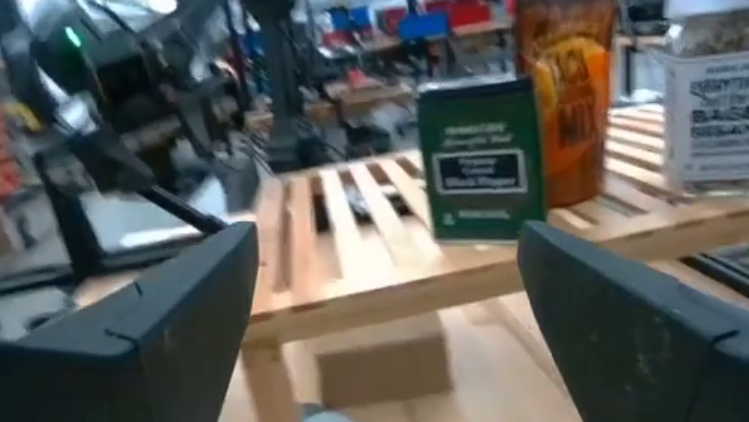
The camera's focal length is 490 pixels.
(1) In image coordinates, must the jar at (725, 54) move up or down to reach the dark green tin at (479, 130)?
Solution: down
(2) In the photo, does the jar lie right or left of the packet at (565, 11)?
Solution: right
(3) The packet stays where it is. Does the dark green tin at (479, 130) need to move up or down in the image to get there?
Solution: up
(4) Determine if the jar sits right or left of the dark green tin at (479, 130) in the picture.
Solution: right
